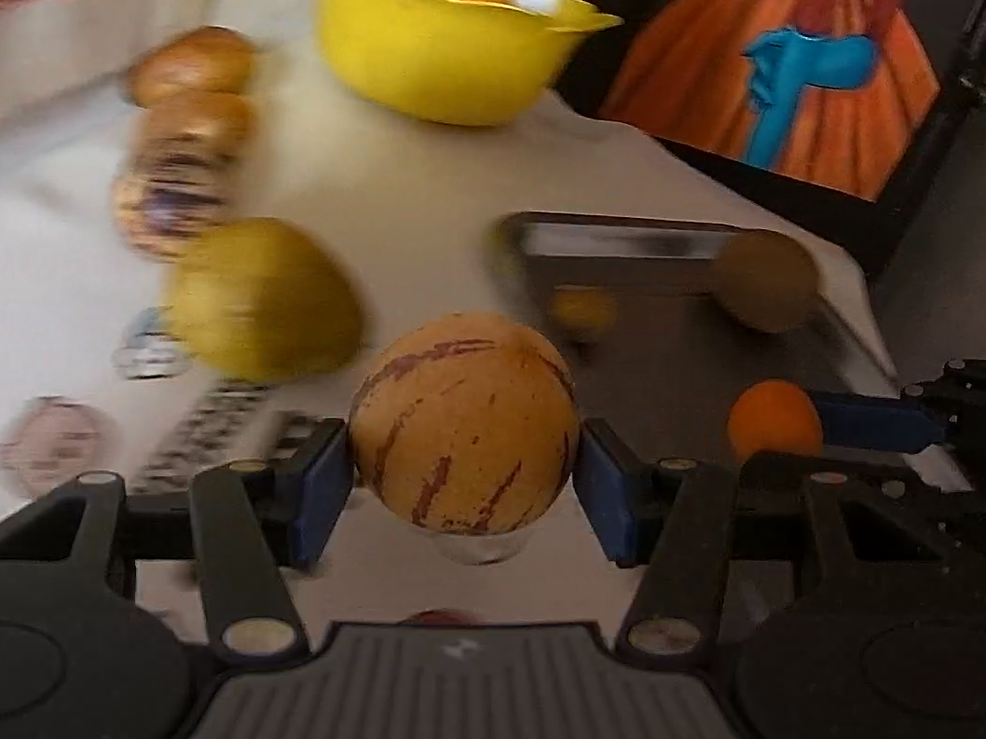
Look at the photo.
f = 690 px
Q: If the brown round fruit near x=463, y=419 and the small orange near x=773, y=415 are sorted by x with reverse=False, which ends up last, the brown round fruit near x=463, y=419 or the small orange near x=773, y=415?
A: The small orange
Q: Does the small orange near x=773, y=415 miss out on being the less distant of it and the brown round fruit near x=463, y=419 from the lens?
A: Yes
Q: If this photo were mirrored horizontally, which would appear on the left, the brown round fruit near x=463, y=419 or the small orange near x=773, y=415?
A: The small orange
